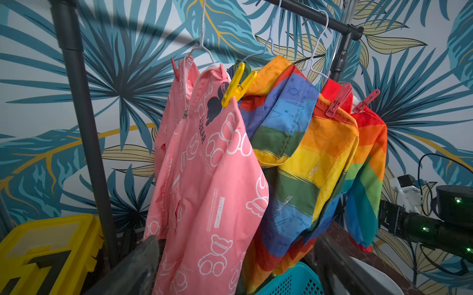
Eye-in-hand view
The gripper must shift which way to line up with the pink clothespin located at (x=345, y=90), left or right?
right

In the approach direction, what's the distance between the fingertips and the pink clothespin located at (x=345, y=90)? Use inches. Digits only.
8.6

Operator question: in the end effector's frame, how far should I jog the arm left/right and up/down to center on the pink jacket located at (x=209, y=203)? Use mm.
32 to the left; 60 down

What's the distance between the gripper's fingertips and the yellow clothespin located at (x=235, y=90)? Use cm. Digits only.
15.6

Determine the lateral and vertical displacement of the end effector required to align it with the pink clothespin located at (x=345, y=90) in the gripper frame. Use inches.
7.1 to the right; 1.7 up

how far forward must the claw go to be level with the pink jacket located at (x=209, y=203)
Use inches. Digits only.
3.5

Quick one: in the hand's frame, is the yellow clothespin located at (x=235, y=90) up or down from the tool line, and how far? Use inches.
2.1 up

